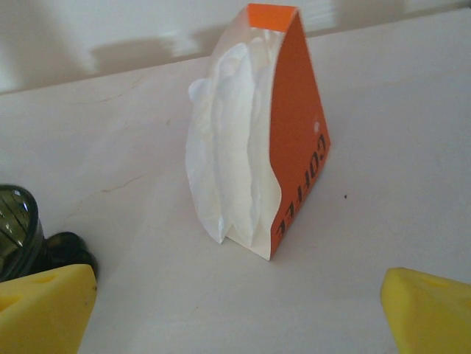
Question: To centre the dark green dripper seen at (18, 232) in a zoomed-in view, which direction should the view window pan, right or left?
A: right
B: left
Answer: B: left

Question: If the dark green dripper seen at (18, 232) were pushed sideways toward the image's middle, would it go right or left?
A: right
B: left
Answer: A: right

